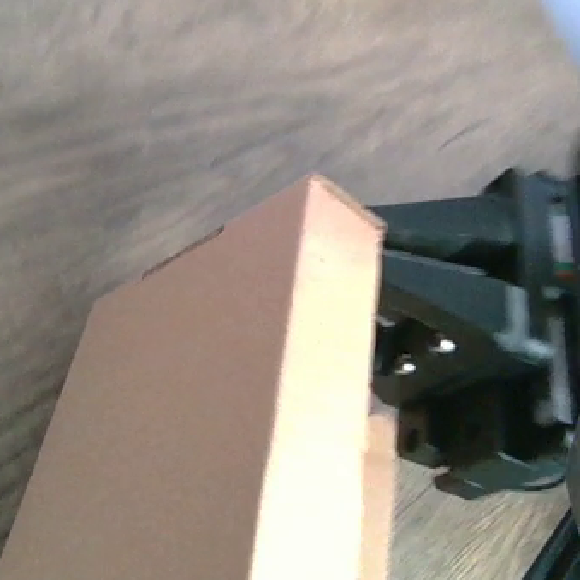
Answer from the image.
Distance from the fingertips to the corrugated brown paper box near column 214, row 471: 6.7cm.
